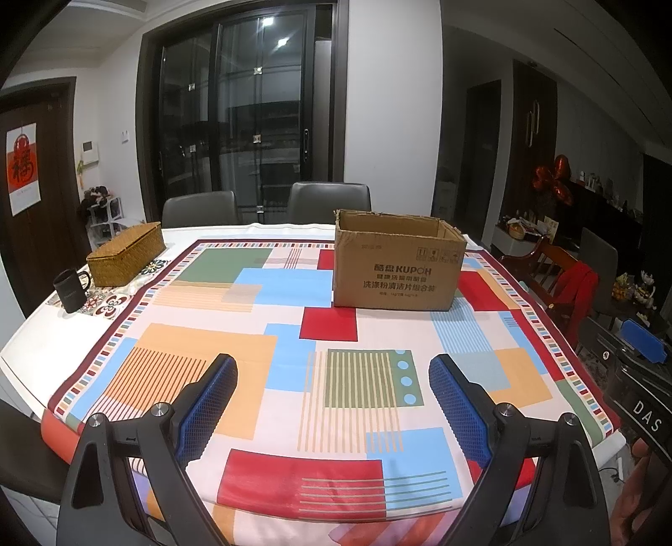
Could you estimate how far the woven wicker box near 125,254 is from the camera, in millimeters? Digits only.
527
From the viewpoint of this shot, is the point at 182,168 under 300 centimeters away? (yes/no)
yes
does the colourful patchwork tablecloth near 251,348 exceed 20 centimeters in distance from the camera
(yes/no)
yes
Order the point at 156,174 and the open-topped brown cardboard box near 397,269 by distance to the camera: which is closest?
open-topped brown cardboard box near 397,269
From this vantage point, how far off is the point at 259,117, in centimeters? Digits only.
139.8
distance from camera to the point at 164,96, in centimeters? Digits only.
125.7
